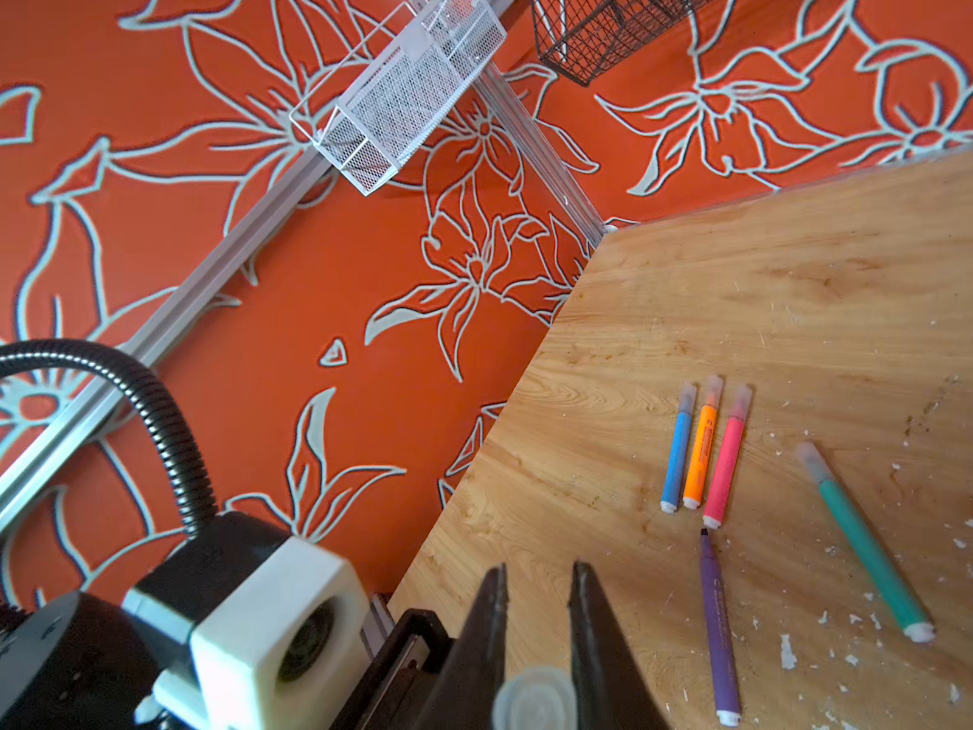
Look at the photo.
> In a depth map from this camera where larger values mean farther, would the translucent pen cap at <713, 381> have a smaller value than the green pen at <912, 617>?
no
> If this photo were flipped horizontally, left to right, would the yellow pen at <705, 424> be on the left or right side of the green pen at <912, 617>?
right
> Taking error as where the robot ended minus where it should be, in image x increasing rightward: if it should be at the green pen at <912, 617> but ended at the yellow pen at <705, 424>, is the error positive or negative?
negative
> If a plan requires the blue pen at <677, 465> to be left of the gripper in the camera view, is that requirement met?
no
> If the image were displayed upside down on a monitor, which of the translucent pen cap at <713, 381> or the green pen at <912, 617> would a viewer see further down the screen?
the translucent pen cap
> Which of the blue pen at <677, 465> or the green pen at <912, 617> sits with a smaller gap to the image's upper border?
the blue pen
